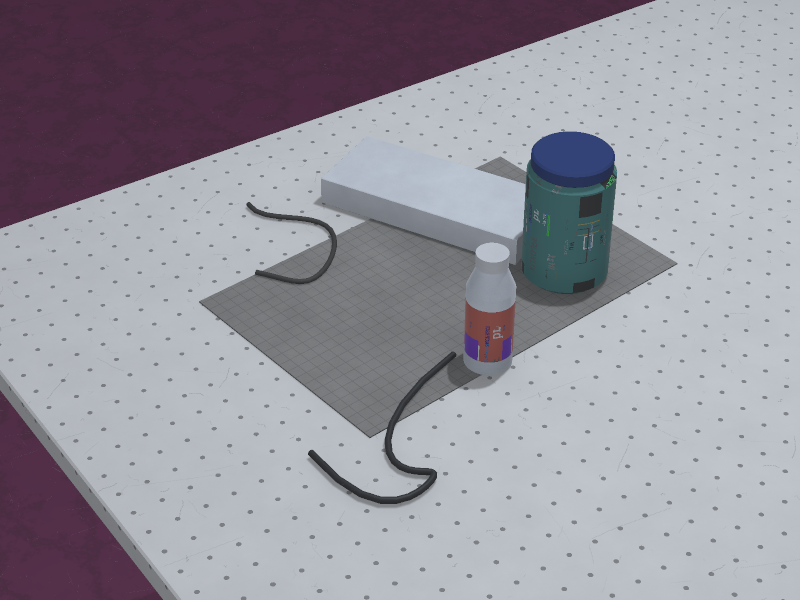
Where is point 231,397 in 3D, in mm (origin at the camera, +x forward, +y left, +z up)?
(1573, 152, -88)

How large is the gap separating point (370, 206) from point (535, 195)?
0.705 feet

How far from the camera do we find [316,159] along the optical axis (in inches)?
74.29

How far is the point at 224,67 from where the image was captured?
3839 millimetres

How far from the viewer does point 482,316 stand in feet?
5.108

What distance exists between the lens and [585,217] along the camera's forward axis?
1.634m

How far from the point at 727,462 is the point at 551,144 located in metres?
0.350

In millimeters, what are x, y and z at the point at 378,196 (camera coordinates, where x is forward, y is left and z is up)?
(1773, 22, 105)

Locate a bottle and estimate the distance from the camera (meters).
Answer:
(490, 312), 1.552 meters

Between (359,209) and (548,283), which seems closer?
(548,283)

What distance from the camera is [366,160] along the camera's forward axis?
1.826 metres

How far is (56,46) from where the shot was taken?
3.911 metres

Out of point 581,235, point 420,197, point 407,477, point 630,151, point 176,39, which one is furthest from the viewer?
point 176,39

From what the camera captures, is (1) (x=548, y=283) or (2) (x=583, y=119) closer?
(1) (x=548, y=283)

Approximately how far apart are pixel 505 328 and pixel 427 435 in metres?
0.122

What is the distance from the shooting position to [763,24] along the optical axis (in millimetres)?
2132

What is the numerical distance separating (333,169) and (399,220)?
3.72 inches

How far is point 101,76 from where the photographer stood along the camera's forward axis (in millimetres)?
3806
